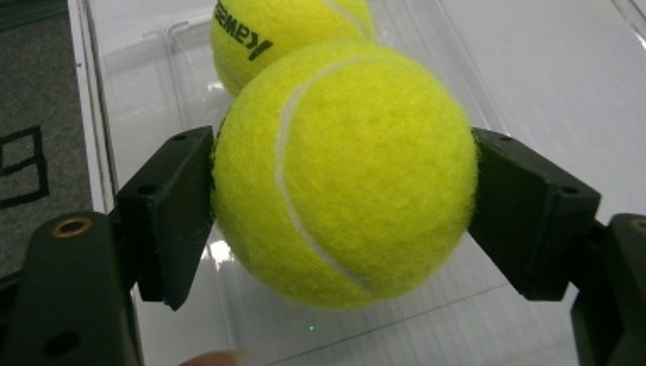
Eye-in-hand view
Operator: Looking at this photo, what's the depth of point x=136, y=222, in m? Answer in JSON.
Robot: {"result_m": 0.074}
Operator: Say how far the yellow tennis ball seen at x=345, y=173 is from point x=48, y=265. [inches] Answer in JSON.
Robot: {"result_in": 2.3}
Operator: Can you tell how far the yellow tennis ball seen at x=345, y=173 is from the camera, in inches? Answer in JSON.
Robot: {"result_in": 3.1}
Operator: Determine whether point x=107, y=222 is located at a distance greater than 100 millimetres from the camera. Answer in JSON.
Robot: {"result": false}
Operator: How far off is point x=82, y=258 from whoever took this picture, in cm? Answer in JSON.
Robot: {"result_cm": 6.4}
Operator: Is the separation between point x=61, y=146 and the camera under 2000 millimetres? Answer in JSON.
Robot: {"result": true}
